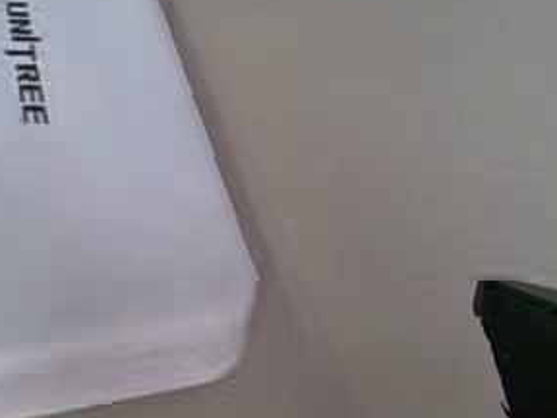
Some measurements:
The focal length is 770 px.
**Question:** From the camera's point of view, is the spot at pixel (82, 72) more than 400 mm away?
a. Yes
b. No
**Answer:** b. No

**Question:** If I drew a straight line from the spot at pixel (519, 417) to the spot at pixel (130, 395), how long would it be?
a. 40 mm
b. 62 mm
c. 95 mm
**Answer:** c. 95 mm

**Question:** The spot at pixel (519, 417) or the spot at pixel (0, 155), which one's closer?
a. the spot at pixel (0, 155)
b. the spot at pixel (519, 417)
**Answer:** b. the spot at pixel (519, 417)

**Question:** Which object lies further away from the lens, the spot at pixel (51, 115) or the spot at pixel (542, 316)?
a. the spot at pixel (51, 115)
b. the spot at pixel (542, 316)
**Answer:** a. the spot at pixel (51, 115)

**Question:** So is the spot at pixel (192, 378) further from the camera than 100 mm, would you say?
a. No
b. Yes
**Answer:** b. Yes

